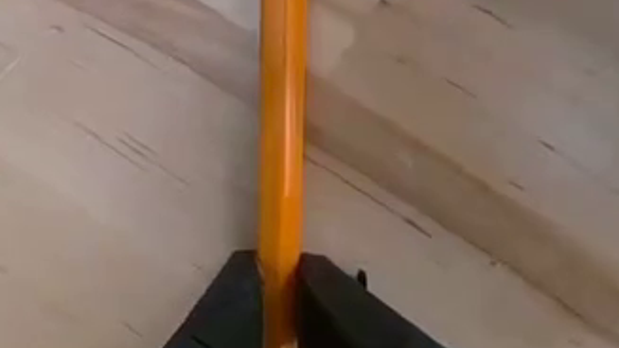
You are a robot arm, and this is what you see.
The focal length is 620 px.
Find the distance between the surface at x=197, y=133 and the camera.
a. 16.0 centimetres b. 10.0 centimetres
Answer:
b
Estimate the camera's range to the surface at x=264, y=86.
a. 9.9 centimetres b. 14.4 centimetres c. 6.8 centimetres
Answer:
a
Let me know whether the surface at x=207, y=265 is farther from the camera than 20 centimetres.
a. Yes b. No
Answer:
b
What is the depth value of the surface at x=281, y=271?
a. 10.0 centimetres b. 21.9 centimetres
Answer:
a
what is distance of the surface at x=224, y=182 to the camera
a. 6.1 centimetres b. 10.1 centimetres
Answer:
b
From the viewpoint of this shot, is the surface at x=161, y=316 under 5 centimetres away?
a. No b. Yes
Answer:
a
